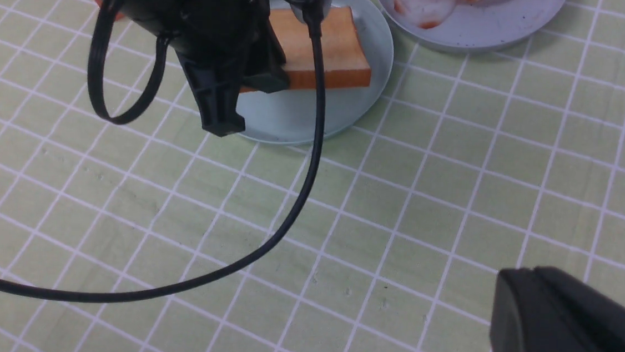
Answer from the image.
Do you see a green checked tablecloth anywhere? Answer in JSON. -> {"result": true}
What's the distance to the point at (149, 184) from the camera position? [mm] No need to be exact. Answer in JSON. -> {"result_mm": 475}
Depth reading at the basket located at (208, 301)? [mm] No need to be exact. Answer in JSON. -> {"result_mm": null}
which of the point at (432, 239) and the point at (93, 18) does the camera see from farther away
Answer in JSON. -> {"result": "point at (93, 18)"}
